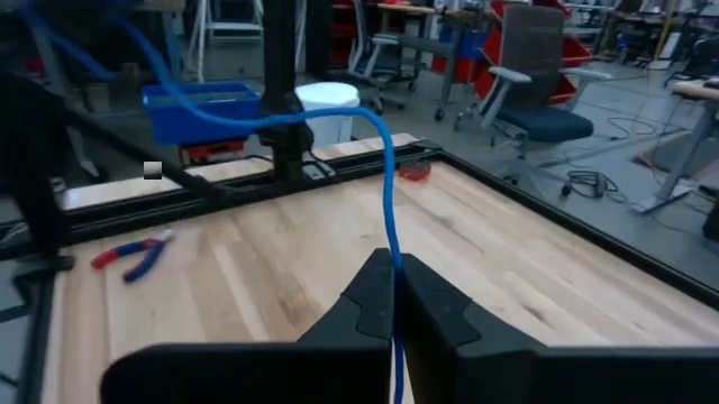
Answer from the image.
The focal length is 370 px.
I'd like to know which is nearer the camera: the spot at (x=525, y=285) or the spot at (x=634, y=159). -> spot at (x=525, y=285)
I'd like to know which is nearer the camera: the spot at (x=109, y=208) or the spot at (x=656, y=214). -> spot at (x=109, y=208)
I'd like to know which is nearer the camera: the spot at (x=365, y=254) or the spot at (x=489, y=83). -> spot at (x=365, y=254)
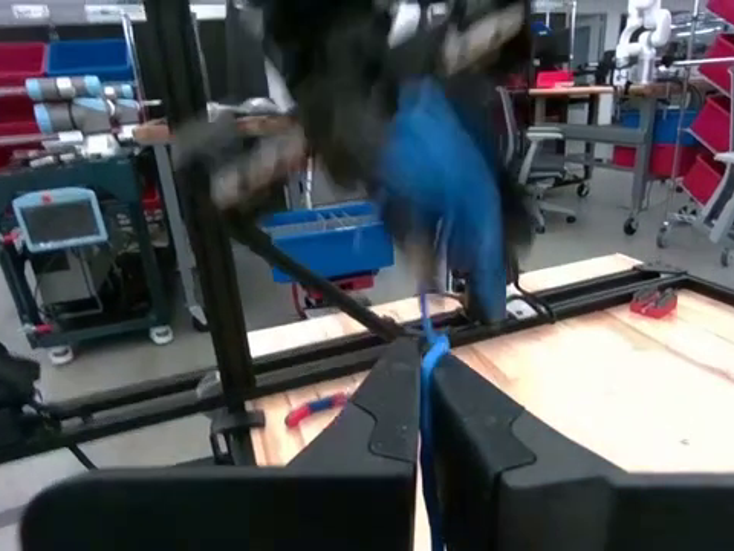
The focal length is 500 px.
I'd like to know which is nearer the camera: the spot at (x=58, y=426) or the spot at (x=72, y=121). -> spot at (x=58, y=426)
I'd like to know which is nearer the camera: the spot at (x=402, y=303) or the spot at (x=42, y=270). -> spot at (x=402, y=303)
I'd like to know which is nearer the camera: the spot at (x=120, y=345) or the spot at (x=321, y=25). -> spot at (x=321, y=25)
